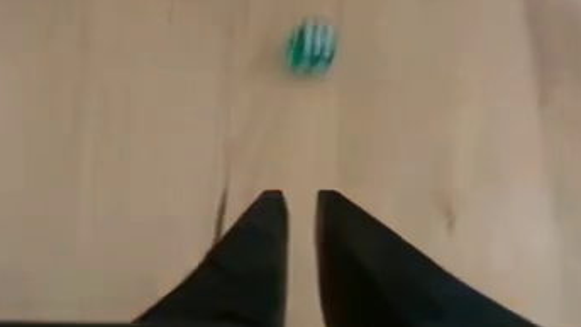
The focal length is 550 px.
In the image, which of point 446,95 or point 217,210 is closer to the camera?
point 217,210

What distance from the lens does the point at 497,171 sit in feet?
0.793

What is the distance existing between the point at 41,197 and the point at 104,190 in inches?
0.75

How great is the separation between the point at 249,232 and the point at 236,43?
0.136 meters

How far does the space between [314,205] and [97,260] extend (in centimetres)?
7.7

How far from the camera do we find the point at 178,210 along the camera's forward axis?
18.1 centimetres

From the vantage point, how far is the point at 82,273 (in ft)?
0.536

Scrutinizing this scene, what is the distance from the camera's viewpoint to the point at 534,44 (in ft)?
0.906

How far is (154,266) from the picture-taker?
17.3cm

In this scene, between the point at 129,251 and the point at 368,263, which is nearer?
the point at 368,263

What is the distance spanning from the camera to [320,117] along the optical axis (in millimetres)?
214

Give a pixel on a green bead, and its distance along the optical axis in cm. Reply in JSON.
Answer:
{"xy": [310, 48], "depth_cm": 21.0}

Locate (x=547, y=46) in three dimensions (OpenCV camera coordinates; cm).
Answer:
(12.7, -5.9, 28.0)

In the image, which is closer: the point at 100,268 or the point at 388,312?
the point at 388,312

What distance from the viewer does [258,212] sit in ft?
0.312

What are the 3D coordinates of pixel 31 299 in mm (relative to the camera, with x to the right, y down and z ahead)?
(-75, 39, 156)

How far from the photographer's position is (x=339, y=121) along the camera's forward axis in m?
0.217

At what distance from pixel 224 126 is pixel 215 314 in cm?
13.9
